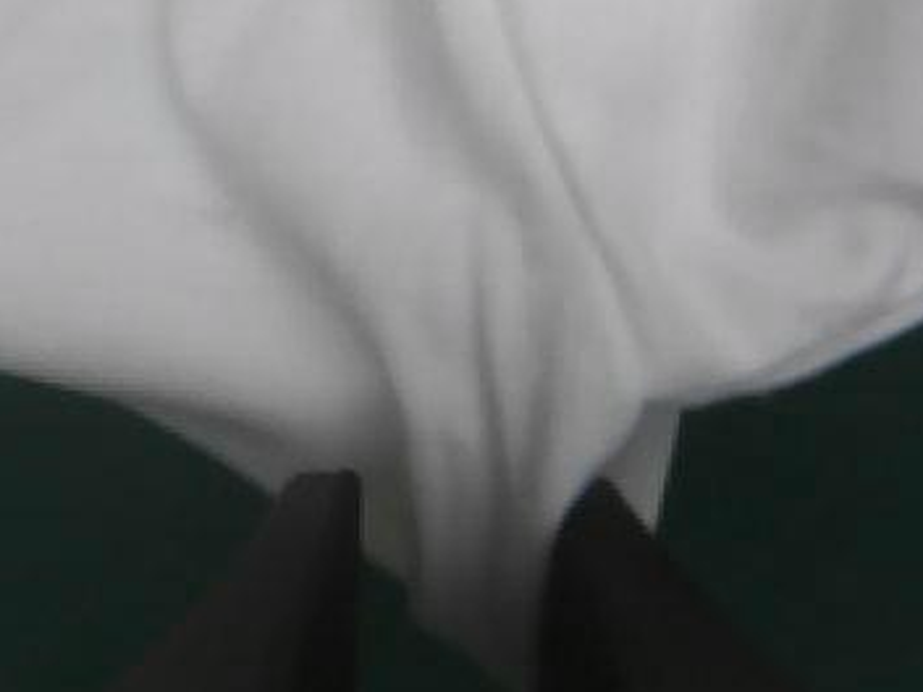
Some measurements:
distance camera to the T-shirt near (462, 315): 5 in
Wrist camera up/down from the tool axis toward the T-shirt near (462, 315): Up
